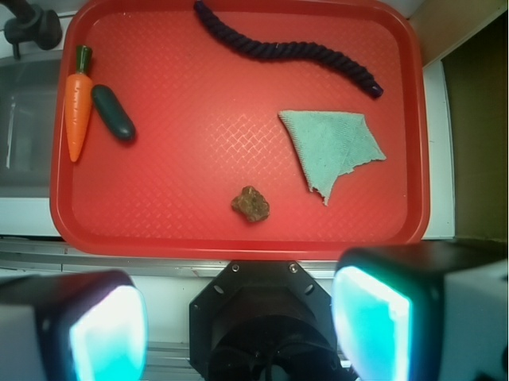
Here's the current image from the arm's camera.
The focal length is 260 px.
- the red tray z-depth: 28 centimeters
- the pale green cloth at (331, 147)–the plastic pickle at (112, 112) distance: 23 centimeters
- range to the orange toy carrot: 27 centimeters
